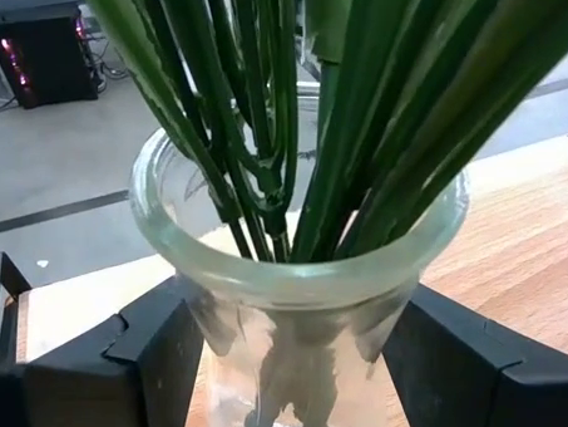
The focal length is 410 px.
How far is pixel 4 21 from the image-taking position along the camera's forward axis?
1.972 metres

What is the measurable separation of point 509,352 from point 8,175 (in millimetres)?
2261

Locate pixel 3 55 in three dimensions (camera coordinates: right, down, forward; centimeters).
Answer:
(-150.9, -84.7, 207.0)

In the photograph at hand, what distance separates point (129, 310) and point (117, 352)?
0.016 m

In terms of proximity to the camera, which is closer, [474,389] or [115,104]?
[474,389]

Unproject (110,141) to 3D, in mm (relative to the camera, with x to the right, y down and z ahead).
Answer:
(-906, -377, 2064)

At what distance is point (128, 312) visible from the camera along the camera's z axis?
2.94 inches

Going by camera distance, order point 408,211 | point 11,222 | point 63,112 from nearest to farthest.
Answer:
point 408,211
point 11,222
point 63,112

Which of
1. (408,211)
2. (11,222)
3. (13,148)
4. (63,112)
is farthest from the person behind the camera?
(63,112)

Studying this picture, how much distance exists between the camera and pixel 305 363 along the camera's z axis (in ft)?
0.249

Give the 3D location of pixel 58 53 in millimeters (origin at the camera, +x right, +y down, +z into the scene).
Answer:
(-1238, -877, 2137)

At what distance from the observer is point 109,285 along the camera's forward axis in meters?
0.208

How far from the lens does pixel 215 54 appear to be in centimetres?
6.0

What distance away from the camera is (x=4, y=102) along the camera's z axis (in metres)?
2.336

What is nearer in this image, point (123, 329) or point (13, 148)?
point (123, 329)

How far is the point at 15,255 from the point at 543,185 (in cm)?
174.9

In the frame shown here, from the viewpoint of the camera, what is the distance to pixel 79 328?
19.0cm

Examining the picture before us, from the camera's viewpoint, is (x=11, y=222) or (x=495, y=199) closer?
(x=495, y=199)

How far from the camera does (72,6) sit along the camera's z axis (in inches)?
81.56

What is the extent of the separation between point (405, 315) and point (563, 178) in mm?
240

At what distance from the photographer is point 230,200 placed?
0.074 meters
